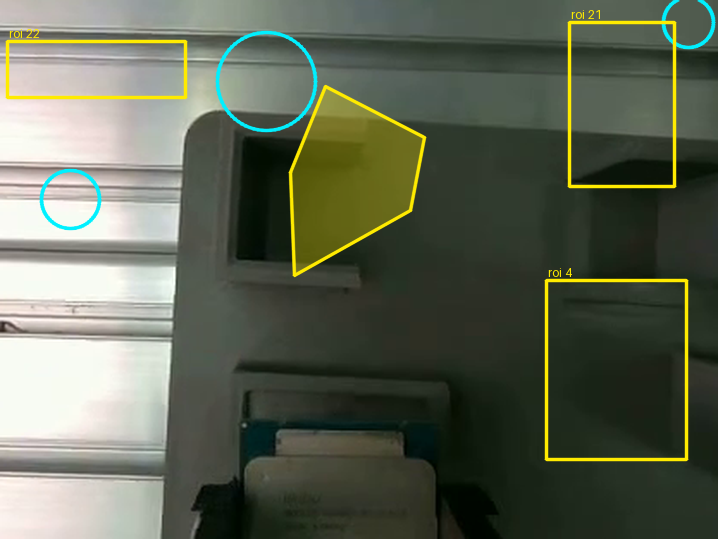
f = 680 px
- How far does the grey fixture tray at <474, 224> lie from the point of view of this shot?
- 19.4 centimetres.
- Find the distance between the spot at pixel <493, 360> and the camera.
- 19.5 centimetres.
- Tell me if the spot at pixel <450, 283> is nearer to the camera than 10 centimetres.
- No.
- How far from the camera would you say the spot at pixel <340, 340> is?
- 19.0 centimetres.
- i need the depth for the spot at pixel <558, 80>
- 20.3 centimetres.
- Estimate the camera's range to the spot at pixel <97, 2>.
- 19.0 centimetres.
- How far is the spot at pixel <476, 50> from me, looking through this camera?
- 20.2 centimetres.
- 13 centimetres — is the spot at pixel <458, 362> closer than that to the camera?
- No.
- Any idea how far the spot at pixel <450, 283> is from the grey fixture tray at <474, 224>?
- 1.8 centimetres.
